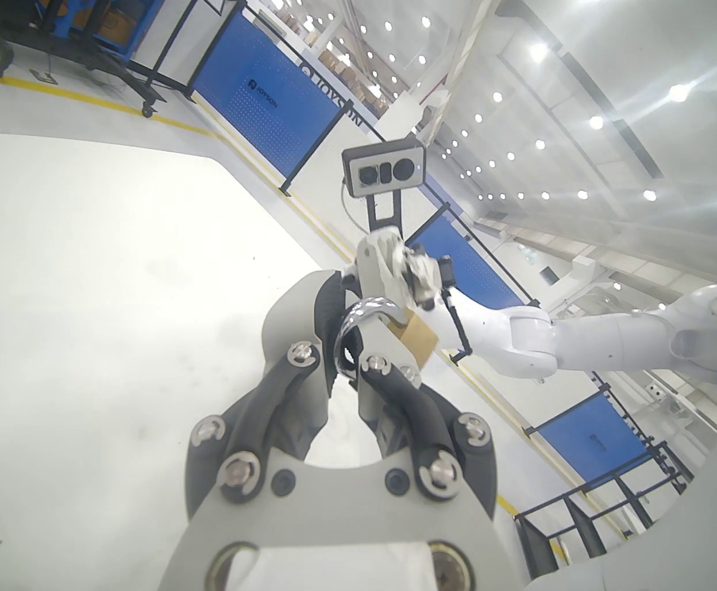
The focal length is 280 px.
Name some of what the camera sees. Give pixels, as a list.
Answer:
- small brass padlock (421,335)

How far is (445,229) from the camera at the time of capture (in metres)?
2.958

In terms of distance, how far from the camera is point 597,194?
446.7cm

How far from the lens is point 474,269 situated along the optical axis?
306.1cm

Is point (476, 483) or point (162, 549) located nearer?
point (476, 483)

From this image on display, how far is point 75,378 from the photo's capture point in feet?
0.636

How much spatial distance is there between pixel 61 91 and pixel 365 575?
8.129 ft

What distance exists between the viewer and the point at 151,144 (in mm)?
1726

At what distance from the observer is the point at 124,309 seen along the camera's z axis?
0.854ft

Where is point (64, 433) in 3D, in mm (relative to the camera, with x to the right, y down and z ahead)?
(-205, 97, 169)

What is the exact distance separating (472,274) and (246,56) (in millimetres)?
3299

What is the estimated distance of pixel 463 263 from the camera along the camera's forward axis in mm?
3055

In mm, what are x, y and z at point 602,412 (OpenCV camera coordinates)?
(3020, 1454, 3307)

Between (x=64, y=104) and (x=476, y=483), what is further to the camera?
(x=64, y=104)

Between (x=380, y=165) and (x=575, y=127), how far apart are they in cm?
528.3

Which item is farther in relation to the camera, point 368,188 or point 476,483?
point 368,188

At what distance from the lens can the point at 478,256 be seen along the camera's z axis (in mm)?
3012

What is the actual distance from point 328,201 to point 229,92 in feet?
5.054
